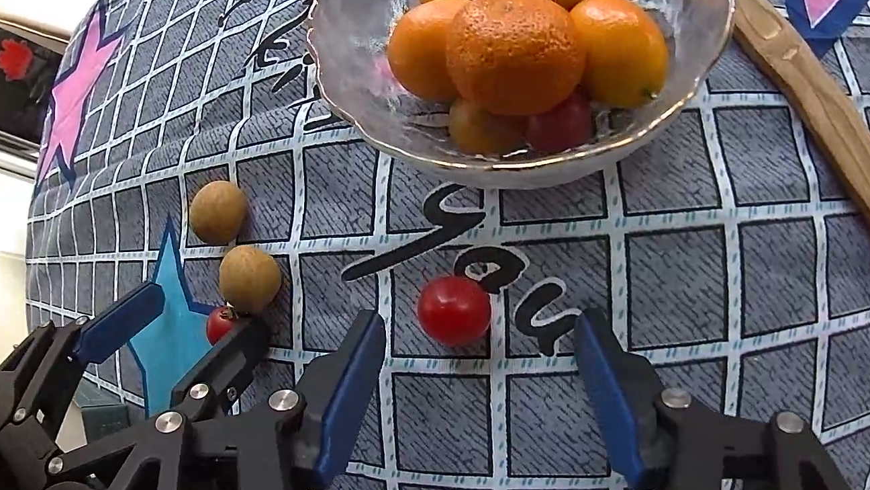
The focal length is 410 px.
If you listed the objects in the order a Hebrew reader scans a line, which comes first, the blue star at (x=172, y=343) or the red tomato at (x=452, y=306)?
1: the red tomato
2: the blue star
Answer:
1
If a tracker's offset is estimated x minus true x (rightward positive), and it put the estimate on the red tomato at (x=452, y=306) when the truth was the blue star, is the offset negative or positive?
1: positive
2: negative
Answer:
1
